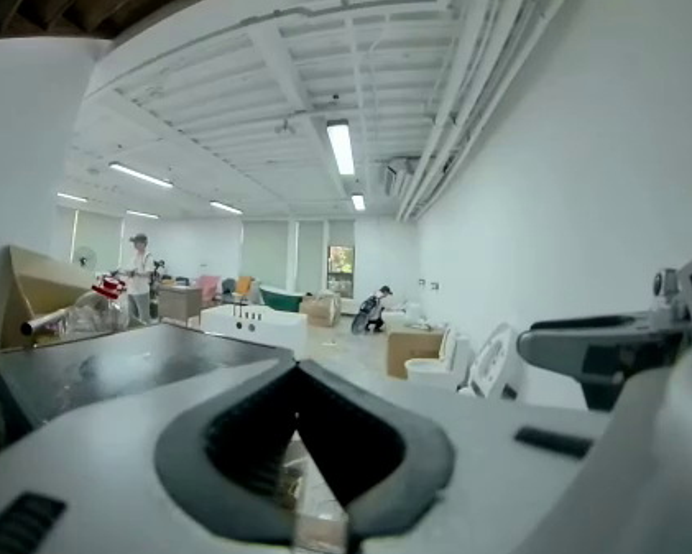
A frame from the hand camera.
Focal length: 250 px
By my estimate, point (299, 51) is 1.3 m from the camera.
Measured from the camera, point (265, 66) is 1.4 m away.
The scene depth at point (87, 97) is 1.0 m.
In camera coordinates, point (370, 74) has a depth of 1.6 m.
